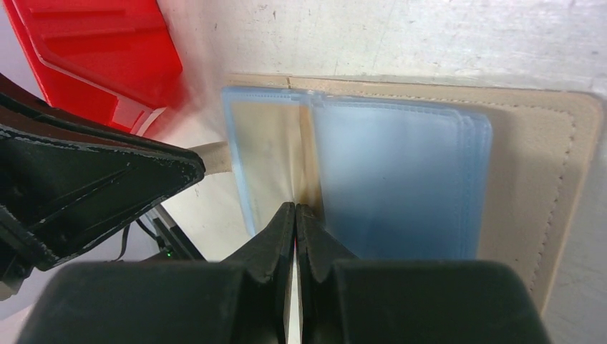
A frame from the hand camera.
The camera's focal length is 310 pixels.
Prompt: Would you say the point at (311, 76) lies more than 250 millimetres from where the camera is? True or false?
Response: False

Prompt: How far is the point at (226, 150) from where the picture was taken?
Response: 20 centimetres

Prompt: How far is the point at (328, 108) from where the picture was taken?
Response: 12 centimetres

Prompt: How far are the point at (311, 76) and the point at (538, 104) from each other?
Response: 8 centimetres

